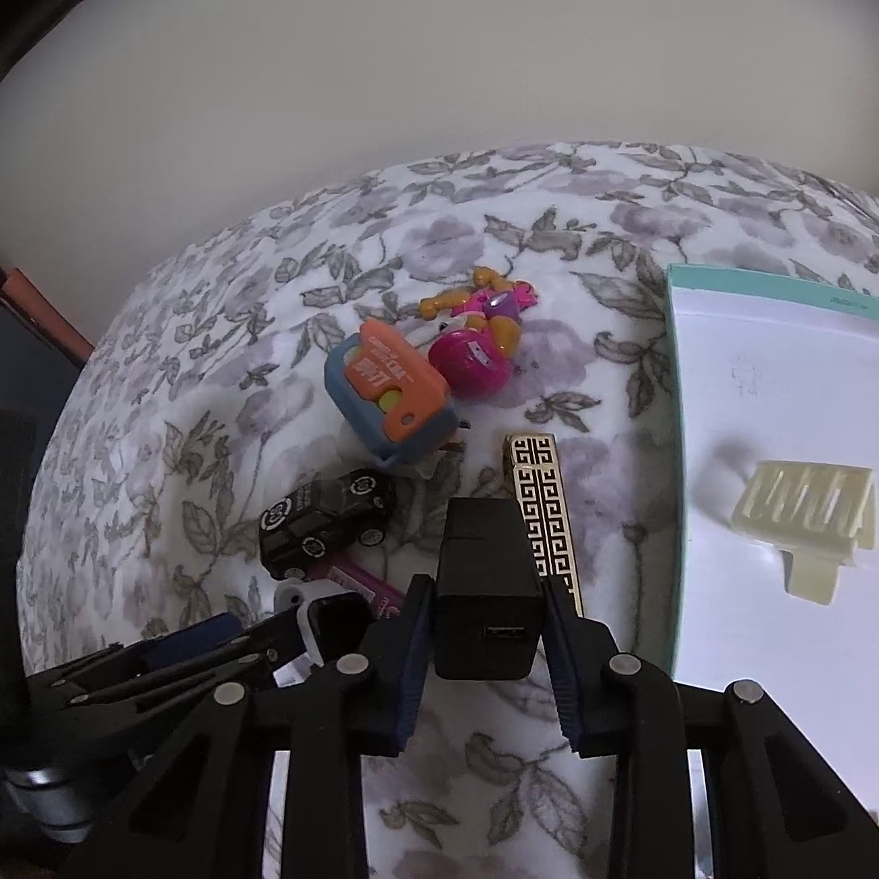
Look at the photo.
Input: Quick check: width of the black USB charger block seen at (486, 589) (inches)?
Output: 1.1 in
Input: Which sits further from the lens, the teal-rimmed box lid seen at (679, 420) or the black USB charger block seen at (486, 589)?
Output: the teal-rimmed box lid
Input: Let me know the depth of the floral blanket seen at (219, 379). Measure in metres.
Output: 0.272 m
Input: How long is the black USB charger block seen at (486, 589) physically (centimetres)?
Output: 5.9 cm
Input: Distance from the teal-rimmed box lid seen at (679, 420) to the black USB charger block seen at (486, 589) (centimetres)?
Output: 9.8 cm
